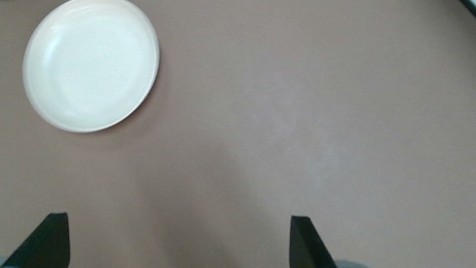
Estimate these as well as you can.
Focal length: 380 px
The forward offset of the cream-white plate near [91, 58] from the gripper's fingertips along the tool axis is 39.5 centimetres.
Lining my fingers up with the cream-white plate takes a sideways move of 15.4 centimetres to the left.
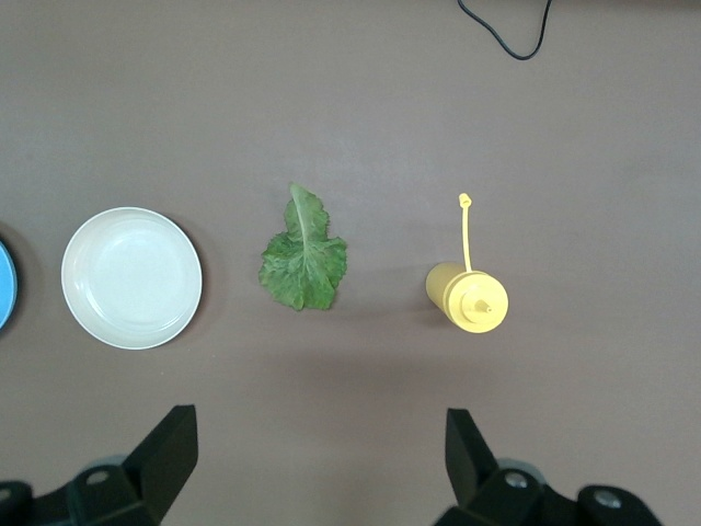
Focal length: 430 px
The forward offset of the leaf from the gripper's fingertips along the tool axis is 42.5 centimetres.
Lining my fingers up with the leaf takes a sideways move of 5.4 centimetres to the left.
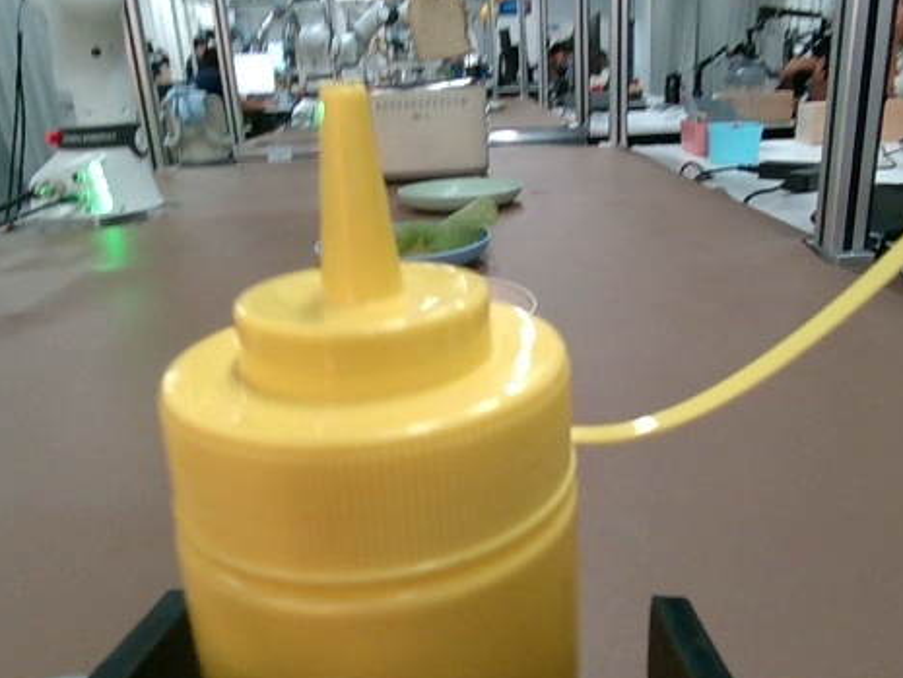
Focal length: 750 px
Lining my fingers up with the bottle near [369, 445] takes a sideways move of 0.4 centimetres to the left.
